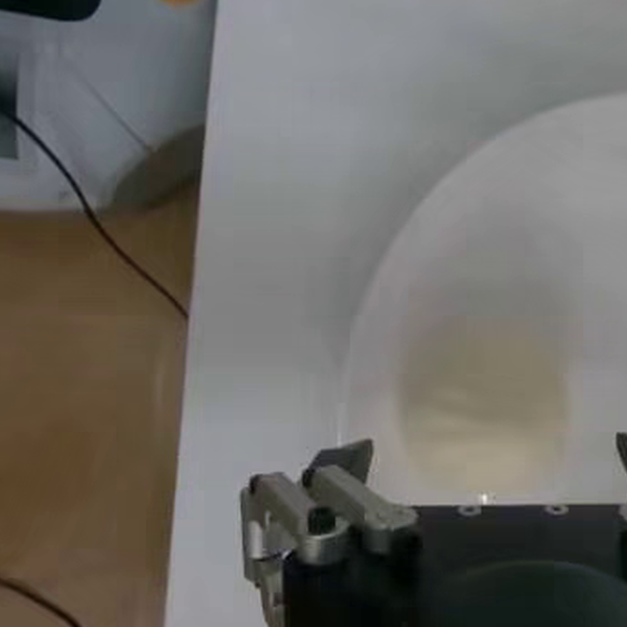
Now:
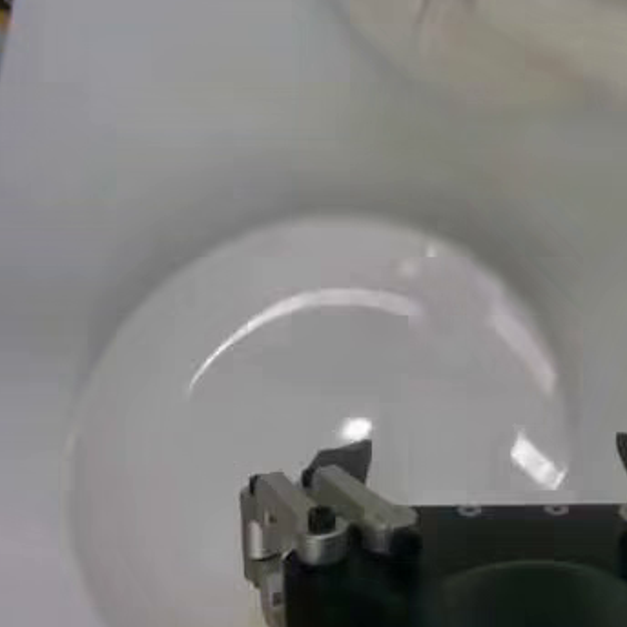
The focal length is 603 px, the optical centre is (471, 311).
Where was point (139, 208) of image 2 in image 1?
[385, 110]
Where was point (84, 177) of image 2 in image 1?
[322, 76]
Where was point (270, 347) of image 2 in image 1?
[547, 272]
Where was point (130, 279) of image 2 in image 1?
[381, 198]
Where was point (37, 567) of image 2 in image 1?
hidden
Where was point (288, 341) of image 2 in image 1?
[568, 264]
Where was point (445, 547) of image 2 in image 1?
on the gripper
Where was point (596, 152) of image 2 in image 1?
out of view
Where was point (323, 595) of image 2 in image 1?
on the gripper
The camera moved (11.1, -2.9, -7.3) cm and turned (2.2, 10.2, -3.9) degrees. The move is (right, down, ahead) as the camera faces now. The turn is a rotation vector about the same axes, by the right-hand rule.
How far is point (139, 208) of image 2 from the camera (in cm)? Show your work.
In image 1: (385, 110)
Lens distortion: small
With the camera's turn undone = (385, 110) rotated by (-2.2, -10.2, 3.9) degrees = (287, 119)
Parallax in x = 287 − 139 = 148 px
Pixels from centre = 287 − 471 = -184 px
Depth = (focal length × move right − pixels from centre × move ahead) ÷ parallax = (603 × 11.1 − (-184) × (-7.3)) ÷ 148 = (6693.3 − 1343.2) ÷ 148 = 5350.1 ÷ 148 = 36.1 cm
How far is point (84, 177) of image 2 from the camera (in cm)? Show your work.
In image 1: (322, 76)
Lens distortion: small
With the camera's turn undone = (322, 76) rotated by (-2.2, -10.2, 3.9) degrees = (222, 75)
Parallax in x = 222 − 84 = 138 px
Pixels from centre = 222 − 471 = -249 px
Depth = (focal length × move right − pixels from centre × move ahead) ÷ parallax = (603 × 11.1 − (-249) × (-7.3)) ÷ 138 = (6693.3 − 1817.7) ÷ 138 = 4875.6 ÷ 138 = 35.3 cm
